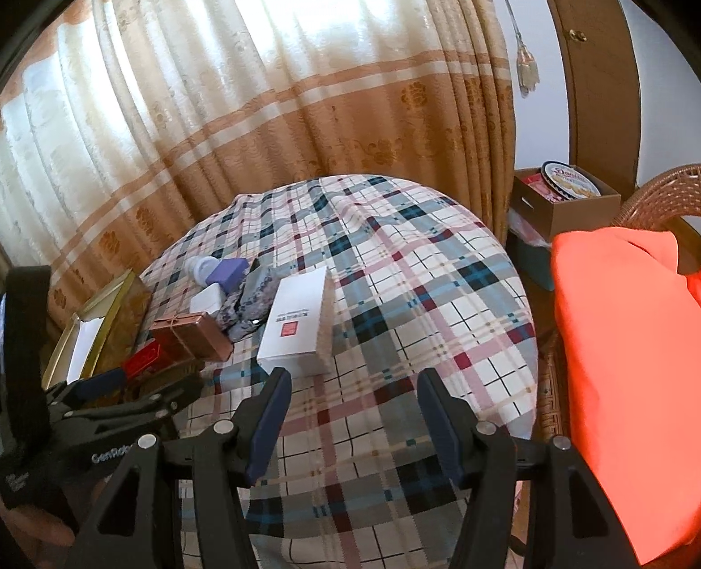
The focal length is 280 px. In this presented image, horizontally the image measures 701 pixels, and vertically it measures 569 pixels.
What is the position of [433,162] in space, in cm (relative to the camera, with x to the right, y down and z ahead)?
(24.0, -36.2, 72.6)

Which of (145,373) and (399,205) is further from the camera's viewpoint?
(399,205)

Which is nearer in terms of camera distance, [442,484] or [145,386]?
[442,484]

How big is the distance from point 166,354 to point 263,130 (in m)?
0.505

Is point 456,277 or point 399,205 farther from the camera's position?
point 399,205

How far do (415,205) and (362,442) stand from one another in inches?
8.82

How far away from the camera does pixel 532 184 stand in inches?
27.96

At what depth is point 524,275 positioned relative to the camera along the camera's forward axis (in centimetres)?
82.9

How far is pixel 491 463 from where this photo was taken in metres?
0.055

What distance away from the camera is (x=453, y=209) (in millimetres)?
243

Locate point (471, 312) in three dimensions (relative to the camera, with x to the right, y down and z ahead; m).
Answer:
(0.073, 0.016, 0.154)

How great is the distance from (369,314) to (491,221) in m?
0.769

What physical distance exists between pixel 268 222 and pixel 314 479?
1.082 ft

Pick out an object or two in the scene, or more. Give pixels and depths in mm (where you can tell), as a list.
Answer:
- orange cloth (627, 361)
- cookie tin (569, 191): 636 mm
- white carton (301, 325): 166 mm

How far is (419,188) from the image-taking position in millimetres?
295

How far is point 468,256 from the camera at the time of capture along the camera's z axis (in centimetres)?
19.0

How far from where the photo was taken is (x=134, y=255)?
2.181 feet

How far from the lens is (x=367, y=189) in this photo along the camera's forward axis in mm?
331
